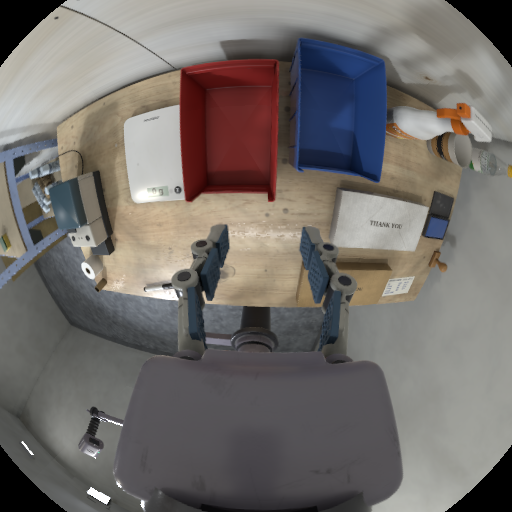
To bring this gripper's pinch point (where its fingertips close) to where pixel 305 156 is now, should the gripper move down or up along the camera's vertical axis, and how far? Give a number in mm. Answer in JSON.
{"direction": "up", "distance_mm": 203}

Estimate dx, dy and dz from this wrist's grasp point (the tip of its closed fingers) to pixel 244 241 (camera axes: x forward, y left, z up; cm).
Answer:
(33.3, 3.5, 3.0)

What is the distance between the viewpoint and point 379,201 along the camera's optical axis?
0.359m

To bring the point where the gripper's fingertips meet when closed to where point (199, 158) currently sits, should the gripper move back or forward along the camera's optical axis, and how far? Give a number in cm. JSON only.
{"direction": "forward", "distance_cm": 19.0}

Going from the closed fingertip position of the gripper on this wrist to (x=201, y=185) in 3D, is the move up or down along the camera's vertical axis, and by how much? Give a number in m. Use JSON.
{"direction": "up", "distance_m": 0.137}

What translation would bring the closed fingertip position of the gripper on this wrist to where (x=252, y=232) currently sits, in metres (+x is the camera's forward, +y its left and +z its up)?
(0.320, 0.015, 0.051)

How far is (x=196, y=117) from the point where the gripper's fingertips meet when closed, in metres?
0.308

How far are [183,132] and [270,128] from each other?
0.588ft

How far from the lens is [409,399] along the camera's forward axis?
1.573 ft

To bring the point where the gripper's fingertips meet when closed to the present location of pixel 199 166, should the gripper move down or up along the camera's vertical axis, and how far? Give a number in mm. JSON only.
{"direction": "up", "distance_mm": 169}

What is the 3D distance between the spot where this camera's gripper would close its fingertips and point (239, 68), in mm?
288

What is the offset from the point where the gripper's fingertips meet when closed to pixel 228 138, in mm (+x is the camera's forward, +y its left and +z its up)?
(204, 63, 238)

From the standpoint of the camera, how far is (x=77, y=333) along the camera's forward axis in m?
2.348

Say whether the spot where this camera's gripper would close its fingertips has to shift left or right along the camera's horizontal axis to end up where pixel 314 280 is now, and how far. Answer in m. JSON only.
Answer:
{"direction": "right", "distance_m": 0.029}

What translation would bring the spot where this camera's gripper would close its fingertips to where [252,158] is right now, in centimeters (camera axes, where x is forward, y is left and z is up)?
(22.6, 1.4, 19.8)

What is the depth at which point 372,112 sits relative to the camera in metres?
0.231

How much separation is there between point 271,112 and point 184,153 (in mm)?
197

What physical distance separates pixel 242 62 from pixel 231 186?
9.79 inches

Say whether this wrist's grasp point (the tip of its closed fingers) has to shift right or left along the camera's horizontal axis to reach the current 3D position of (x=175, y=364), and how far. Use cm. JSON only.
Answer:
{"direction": "left", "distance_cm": 2.9}

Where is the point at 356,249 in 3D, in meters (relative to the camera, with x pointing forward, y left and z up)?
(0.469, -0.271, 0.018)
